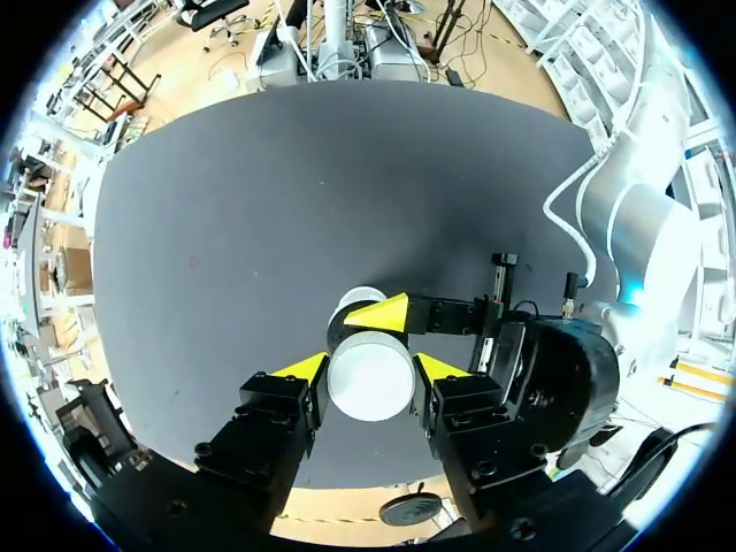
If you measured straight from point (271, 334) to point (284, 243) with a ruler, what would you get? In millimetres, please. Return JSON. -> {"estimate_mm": 121}
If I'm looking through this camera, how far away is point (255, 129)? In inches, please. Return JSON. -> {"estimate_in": 11.6}
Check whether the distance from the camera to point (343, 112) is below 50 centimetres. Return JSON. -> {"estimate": true}
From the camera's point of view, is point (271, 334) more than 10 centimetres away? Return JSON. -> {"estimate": true}
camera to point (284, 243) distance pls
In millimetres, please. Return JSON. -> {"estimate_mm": 297}
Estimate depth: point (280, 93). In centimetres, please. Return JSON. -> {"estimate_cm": 30.0}
